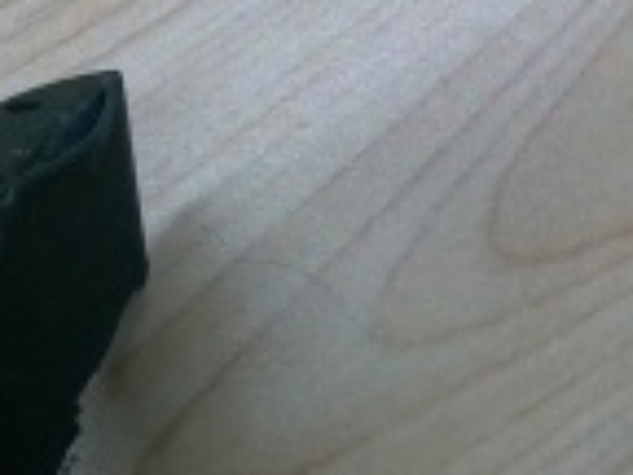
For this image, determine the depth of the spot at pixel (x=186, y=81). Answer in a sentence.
Relative to the camera, the spot at pixel (x=186, y=81) sits at a depth of 113mm.
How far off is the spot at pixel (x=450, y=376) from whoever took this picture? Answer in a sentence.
In this image, the depth of the spot at pixel (x=450, y=376) is roughly 98mm.
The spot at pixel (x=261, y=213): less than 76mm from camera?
No
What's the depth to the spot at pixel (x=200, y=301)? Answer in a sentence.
Seen from the camera, the spot at pixel (x=200, y=301) lies at a depth of 104mm.
